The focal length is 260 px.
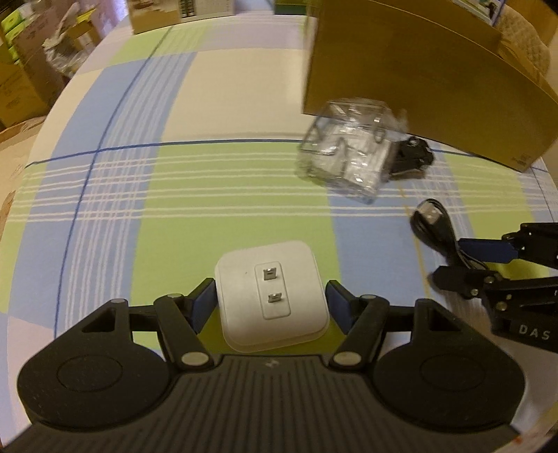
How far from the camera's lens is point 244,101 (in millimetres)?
243

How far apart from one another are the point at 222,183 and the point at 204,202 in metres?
0.021

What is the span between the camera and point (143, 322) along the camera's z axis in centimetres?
8.6

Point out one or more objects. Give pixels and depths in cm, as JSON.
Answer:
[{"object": "worktop", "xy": [227, 115], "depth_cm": 23.4}, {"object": "charger", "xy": [271, 296], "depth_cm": 12.9}]

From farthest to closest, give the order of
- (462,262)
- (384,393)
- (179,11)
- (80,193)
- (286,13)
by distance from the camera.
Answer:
(286,13), (179,11), (80,193), (462,262), (384,393)

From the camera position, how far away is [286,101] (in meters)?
0.245

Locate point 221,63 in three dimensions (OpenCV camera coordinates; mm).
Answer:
(-62, -195, 273)

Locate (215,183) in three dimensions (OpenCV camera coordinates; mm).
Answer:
(-45, -30, 201)

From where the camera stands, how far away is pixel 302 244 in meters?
0.145

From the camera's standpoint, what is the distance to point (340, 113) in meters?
0.199

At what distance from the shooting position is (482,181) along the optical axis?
22.1 centimetres

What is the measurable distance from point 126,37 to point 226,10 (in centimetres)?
18.2

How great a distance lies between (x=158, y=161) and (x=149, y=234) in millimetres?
70

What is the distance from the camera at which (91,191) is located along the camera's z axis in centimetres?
19.3

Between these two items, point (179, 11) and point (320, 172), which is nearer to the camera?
point (320, 172)

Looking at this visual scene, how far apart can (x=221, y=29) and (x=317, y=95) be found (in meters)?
0.245

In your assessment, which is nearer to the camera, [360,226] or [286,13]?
[360,226]

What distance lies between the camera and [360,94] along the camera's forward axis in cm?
20.3
